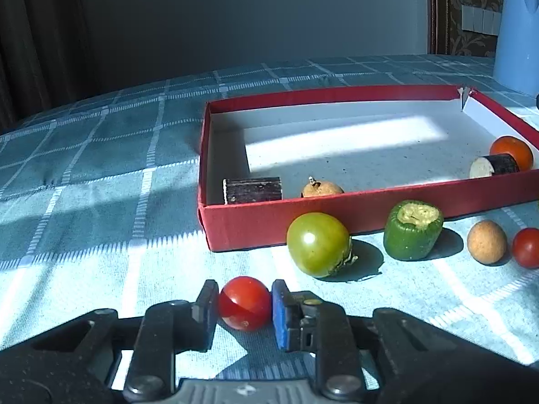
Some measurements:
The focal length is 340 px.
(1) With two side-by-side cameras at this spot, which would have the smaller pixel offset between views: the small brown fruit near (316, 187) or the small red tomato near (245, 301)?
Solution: The small brown fruit
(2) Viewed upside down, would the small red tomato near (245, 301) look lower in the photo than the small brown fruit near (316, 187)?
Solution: No
